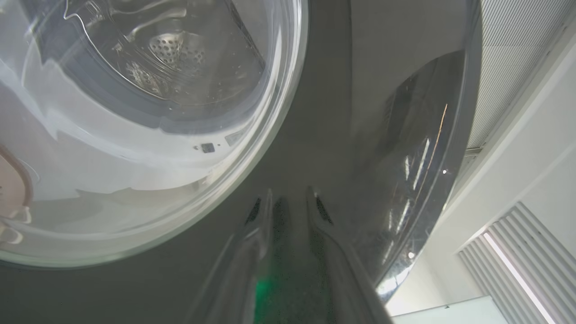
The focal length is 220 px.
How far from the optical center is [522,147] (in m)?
1.562

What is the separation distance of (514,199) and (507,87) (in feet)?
2.875

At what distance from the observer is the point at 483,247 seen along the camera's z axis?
195.9cm

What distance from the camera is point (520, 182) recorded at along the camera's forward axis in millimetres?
1609

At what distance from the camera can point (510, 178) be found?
1.673 metres

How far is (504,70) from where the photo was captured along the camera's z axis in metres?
1.347

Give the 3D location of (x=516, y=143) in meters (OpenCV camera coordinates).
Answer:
(1.724, -0.240, 1.590)

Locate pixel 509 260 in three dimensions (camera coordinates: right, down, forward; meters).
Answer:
(1.847, 0.719, 1.758)

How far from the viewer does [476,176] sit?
192.8 cm

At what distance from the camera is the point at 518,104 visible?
1.530m

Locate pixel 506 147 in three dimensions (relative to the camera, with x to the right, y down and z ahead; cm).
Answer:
(170.5, -21.3, 166.2)

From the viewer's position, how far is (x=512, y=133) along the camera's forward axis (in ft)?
5.278

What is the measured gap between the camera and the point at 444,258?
7.732ft

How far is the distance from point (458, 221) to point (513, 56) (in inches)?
60.03
